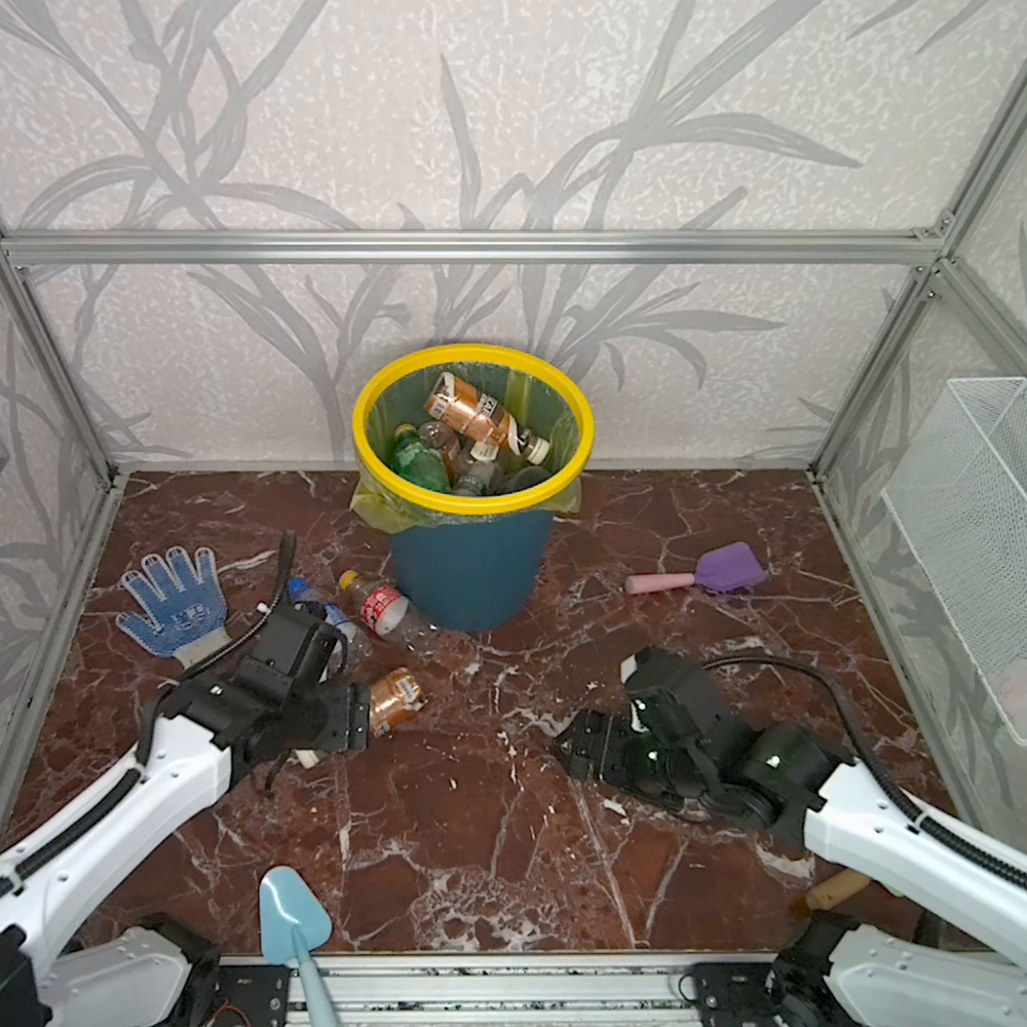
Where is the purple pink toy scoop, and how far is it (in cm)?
(726, 569), 110.3 cm
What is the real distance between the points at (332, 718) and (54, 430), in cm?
70.5
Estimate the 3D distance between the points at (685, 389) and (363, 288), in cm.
52.3
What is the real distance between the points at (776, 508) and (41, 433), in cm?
112.9
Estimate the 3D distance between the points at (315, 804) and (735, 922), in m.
0.48
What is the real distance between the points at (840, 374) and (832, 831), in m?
0.85
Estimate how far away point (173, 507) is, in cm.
119.7
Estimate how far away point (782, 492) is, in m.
1.22
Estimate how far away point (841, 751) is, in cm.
56.2
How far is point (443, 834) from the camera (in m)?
0.86
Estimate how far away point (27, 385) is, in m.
1.08
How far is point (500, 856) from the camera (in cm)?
84.9
